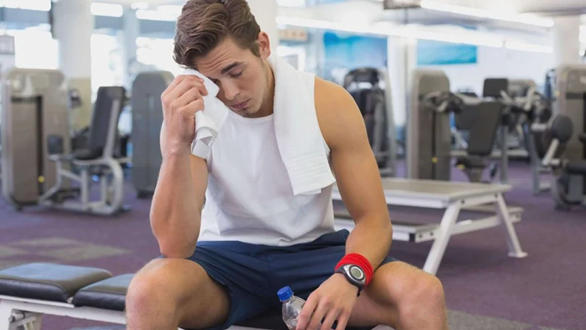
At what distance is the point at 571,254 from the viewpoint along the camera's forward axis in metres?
4.11

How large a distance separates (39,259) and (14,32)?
7.86m

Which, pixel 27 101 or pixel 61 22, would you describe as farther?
pixel 61 22

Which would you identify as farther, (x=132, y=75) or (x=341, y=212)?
(x=132, y=75)

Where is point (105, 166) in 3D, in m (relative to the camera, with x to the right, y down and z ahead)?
(-1.56, 0.01, 6.08)

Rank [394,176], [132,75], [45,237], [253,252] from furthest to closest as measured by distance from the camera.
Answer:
1. [132,75]
2. [394,176]
3. [45,237]
4. [253,252]

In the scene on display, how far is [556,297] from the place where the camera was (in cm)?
317

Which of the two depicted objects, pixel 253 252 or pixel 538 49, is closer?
pixel 253 252

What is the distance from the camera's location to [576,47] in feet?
45.7

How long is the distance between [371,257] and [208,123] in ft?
1.46

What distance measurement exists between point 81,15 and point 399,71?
6.10 m

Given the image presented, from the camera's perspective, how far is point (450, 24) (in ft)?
49.4

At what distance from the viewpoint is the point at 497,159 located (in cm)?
700

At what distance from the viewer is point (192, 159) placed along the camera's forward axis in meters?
1.66

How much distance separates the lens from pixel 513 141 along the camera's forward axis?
10859 mm

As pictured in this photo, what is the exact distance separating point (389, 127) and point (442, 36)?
9761mm

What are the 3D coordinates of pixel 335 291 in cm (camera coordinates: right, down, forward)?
(8, 25, 145)

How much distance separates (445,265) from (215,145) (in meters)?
2.50

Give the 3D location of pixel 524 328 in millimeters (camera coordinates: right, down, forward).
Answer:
(861, 610, 2721)

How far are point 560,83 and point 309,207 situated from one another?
4.90 metres

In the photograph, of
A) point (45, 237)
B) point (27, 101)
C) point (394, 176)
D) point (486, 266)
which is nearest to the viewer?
point (486, 266)

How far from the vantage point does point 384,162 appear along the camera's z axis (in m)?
7.52

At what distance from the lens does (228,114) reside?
67.1 inches
